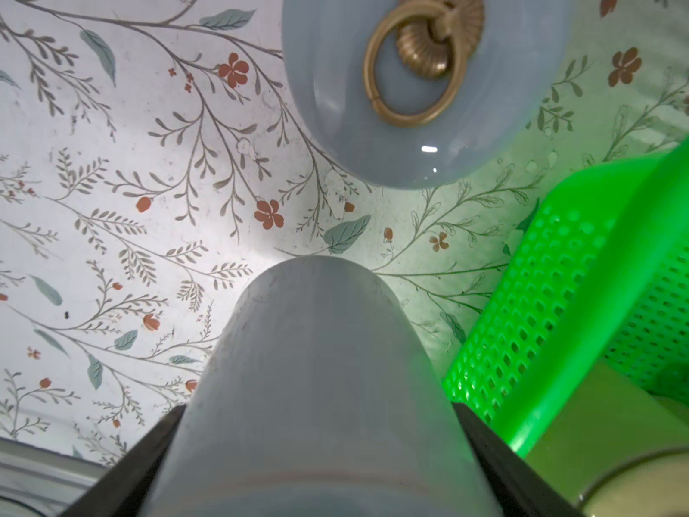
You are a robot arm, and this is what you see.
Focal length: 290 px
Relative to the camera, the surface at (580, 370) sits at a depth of 3.8 inches.
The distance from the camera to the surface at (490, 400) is 6.0 inches.
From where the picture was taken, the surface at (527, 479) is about 2.6 inches away.
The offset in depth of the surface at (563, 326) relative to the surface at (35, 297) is -3.7 inches.
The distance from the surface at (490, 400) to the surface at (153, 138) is 9.0 inches.
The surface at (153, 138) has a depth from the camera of 6.4 inches.
